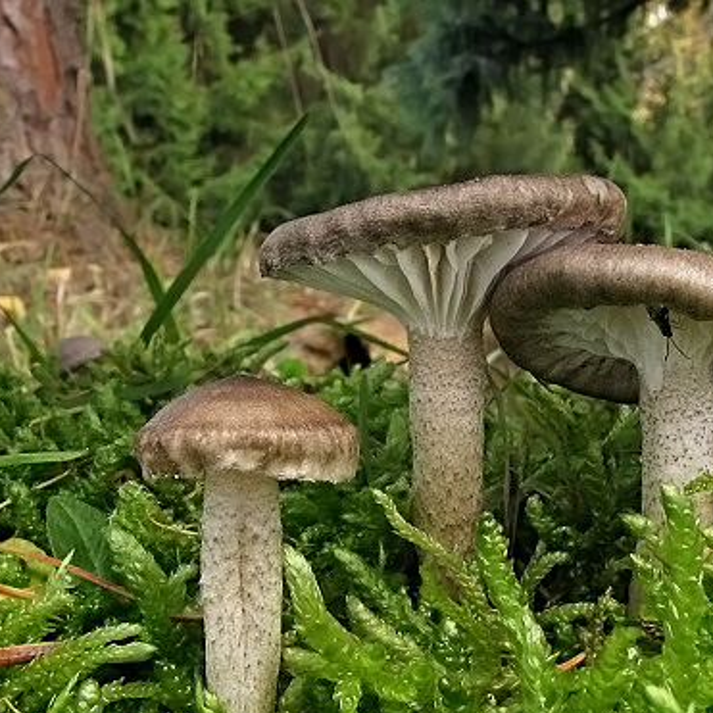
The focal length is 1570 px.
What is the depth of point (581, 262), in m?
0.23
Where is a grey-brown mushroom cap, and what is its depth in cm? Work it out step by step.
Pixel: (448, 218)
Opposite edges: (264, 245), (621, 195)
Size in pixels = √((621 - 264)² + (245 - 195)²) = 360 px
Real size ≈ 5.4 cm
Distance = focal length × real size / size in pixels = 1570 × 5.4 / 360 = 23.6 cm
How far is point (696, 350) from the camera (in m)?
0.26
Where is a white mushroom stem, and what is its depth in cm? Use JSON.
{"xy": [243, 594], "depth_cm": 23.7}
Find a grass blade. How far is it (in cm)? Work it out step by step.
Pixel: (220, 233)
Opposite edges: (141, 339), (306, 116)
Size in pixels = √((306 - 141)² + (339 - 116)²) = 277 px
Real size ≈ 5.8 cm
Distance = focal length × real size / size in pixels = 1570 × 5.8 / 277 = 32.9 cm
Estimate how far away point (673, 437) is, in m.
0.26
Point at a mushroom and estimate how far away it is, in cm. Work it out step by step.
Pixel: (444, 302)
Opposite edges: (417, 521), (460, 183)
Size in pixels = √((460 - 417)² + (521 - 183)²) = 341 px
Real size ≈ 5.5 cm
Distance = focal length × real size / size in pixels = 1570 × 5.5 / 341 = 25.3 cm
